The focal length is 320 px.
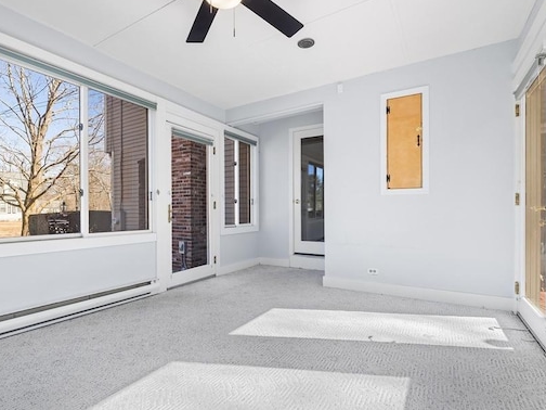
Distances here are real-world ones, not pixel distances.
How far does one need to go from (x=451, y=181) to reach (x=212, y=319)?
2865 millimetres

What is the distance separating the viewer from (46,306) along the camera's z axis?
108 inches

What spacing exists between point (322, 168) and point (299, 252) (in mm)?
1548

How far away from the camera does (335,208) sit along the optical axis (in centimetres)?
425

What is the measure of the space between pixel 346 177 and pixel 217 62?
209 centimetres

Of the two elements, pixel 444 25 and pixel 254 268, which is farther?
pixel 254 268

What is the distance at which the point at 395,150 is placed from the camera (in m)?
3.86

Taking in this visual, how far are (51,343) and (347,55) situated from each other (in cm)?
387

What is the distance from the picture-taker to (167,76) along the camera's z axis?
3.91 m

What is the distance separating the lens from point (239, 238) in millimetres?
5403

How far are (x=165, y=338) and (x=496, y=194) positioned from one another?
342 cm

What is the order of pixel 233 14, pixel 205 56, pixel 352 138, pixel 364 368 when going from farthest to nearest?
pixel 352 138, pixel 205 56, pixel 233 14, pixel 364 368

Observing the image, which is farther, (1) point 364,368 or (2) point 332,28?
(2) point 332,28

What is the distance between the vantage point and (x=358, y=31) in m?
3.11

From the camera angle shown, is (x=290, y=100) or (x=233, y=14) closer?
(x=233, y=14)

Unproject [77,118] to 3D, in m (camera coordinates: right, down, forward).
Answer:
(-1.98, -0.87, 3.14)

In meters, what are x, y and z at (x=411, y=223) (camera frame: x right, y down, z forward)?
(1.58, 0.22, 3.78)

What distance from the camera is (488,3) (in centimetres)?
274

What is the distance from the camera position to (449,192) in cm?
357

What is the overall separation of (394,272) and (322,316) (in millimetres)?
1270

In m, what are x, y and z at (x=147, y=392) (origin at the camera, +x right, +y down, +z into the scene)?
(-0.69, 1.03, 1.71)

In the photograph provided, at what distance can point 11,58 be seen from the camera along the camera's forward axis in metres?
2.58

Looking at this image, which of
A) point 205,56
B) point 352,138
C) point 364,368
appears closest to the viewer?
point 364,368
